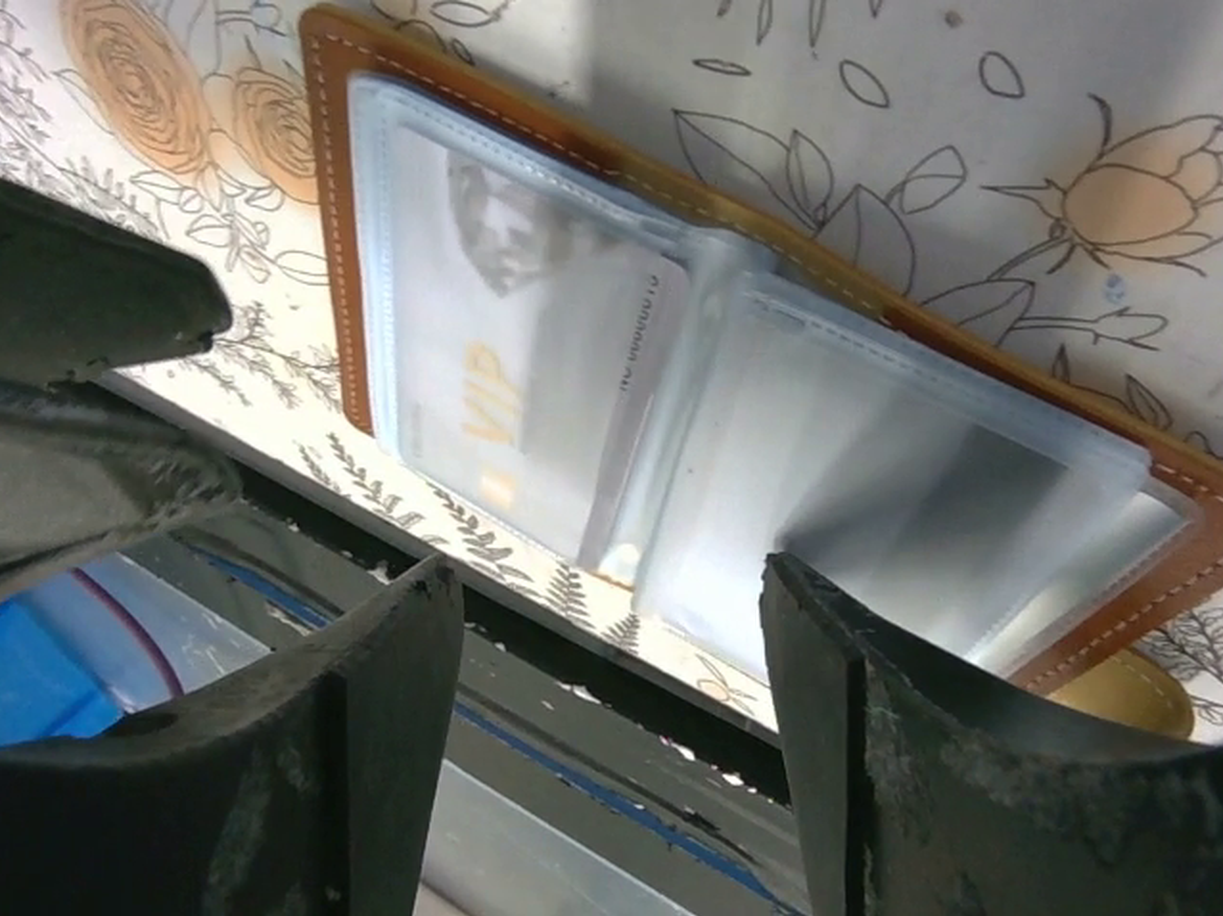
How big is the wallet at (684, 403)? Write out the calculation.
Actual size ≈ 15.9 cm
Edges: (322, 208), (1127, 643)
Size in pixels = √((1127 − 322)² + (643 − 208)²) = 915 px
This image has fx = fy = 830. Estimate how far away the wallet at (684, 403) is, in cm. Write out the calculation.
Distance = focal length × actual size / size in pixels = 830 × 15.9 / 915 = 14.4 cm
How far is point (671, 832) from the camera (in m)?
0.281
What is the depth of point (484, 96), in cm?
12.6
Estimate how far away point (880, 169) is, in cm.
10.6
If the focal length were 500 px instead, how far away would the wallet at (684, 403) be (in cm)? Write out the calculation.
Distance = focal length × actual size / size in pixels = 500 × 15.9 / 915 = 8.7 cm
